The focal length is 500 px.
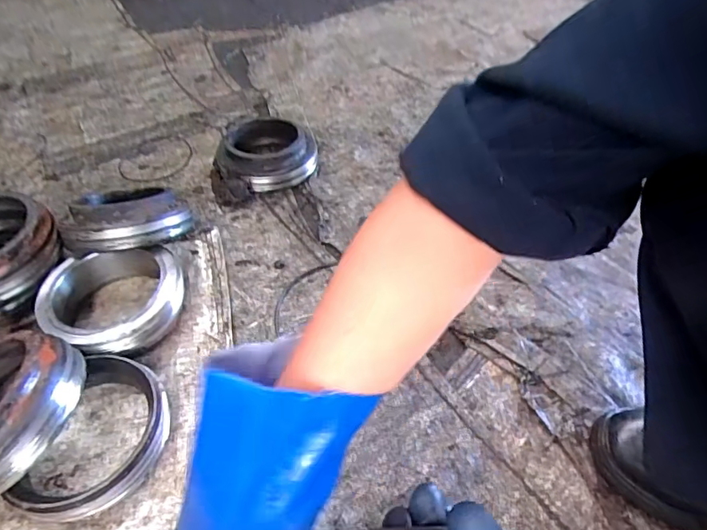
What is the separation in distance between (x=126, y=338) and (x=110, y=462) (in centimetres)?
12.5

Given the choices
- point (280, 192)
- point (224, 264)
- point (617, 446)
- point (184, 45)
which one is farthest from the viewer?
point (184, 45)

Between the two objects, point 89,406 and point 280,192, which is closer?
point 89,406

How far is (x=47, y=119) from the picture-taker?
0.936 m

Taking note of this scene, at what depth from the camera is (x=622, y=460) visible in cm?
45.1

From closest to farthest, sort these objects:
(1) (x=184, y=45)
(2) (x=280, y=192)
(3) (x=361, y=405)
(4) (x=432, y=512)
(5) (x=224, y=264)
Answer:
(3) (x=361, y=405) < (4) (x=432, y=512) < (5) (x=224, y=264) < (2) (x=280, y=192) < (1) (x=184, y=45)

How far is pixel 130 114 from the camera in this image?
0.932 meters

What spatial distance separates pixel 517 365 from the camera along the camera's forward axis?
1.809 ft

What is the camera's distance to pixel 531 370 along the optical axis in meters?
0.546

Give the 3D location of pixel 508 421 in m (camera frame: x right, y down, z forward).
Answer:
(0.160, 0.161, 0.512)

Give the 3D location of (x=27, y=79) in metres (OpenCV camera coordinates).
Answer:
(-0.695, -0.395, 1.060)

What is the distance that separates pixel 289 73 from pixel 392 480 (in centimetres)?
85.5

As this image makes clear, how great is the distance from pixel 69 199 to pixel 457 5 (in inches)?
39.56

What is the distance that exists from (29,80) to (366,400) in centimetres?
113.9

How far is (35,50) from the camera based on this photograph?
3.807ft

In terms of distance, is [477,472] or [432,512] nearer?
[432,512]

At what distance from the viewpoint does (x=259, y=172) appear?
0.738 meters

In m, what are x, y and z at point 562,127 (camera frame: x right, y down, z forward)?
(0.083, -0.055, 0.197)

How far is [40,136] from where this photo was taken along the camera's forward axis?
888mm

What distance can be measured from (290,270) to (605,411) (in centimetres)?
39.5

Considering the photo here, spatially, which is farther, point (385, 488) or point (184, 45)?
point (184, 45)

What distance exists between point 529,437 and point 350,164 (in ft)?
1.608

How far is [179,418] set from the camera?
1.688ft
